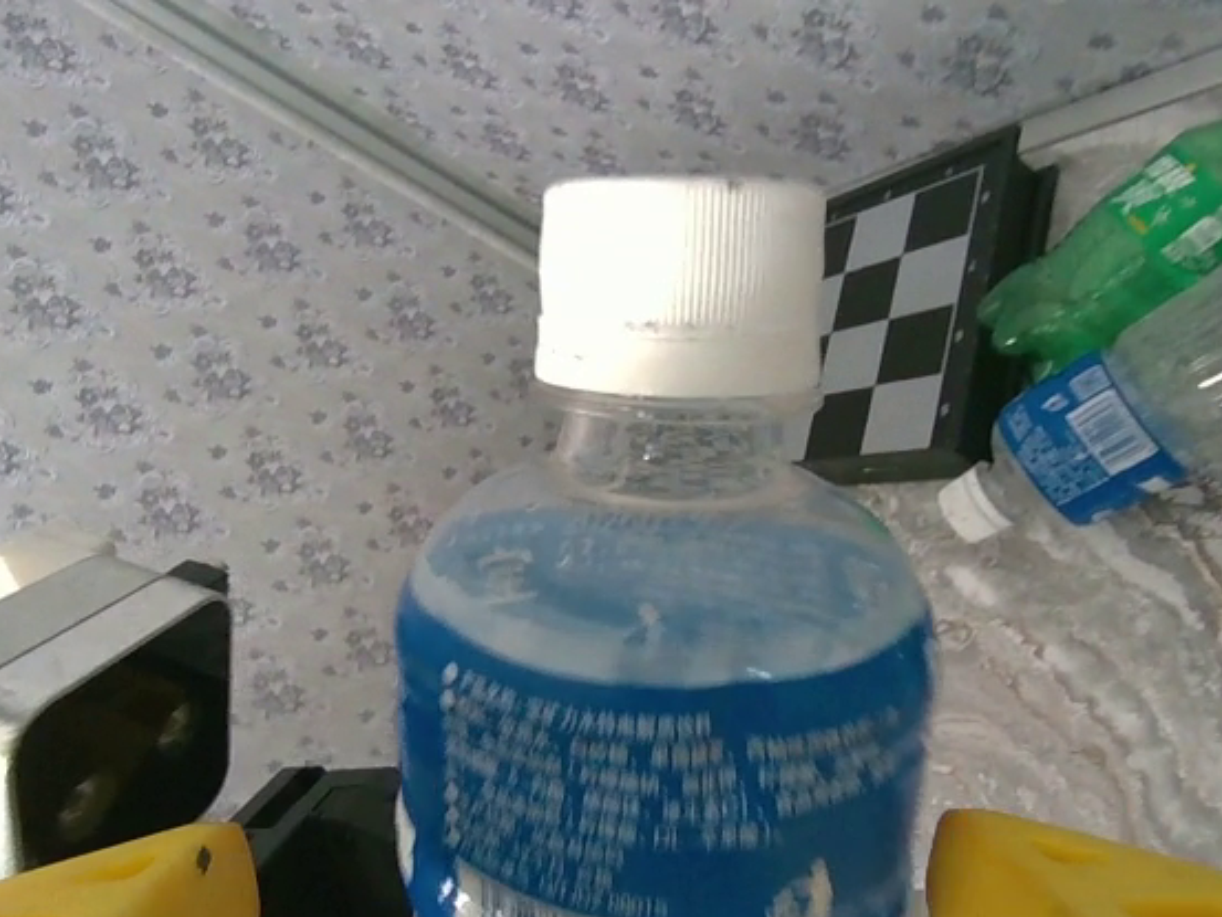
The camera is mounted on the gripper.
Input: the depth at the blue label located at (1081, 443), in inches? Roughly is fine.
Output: 13 in from the camera.
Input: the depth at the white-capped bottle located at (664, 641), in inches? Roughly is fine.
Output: 3 in from the camera.
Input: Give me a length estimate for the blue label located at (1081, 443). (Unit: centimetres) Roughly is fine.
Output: close to 6 cm
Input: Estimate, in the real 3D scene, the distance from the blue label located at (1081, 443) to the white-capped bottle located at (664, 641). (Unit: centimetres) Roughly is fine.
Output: Best guess: 33 cm.
